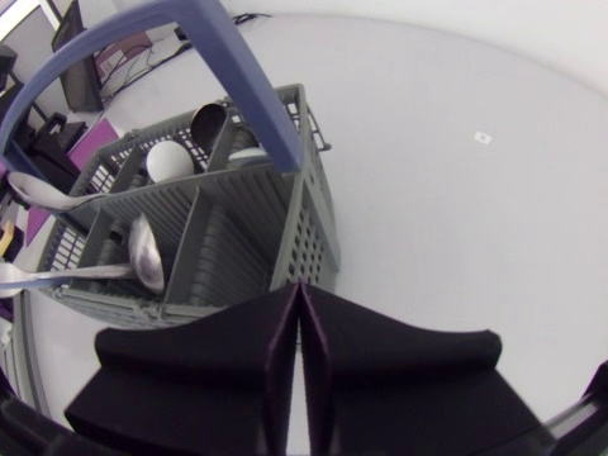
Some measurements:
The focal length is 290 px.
(1) Which is closer: the point at (x=181, y=79), the point at (x=327, y=43)?
Solution: The point at (x=327, y=43).
(2) What's the range from the camera to the point at (x=298, y=23)? No need to be exact. Write numbers in words.
Solution: Fifty-eight centimetres.
(3) what is distance of the point at (x=82, y=207) to the camera
No need to be exact. Write numbers in words.
Solution: Nineteen centimetres.
(4) More than 8 centimetres between the camera and the point at (x=459, y=275)? Return a boolean.
Solution: True
(5) distance camera the point at (x=518, y=151)
No need to be exact. Write numbers in words.
Solution: Twenty-three centimetres.
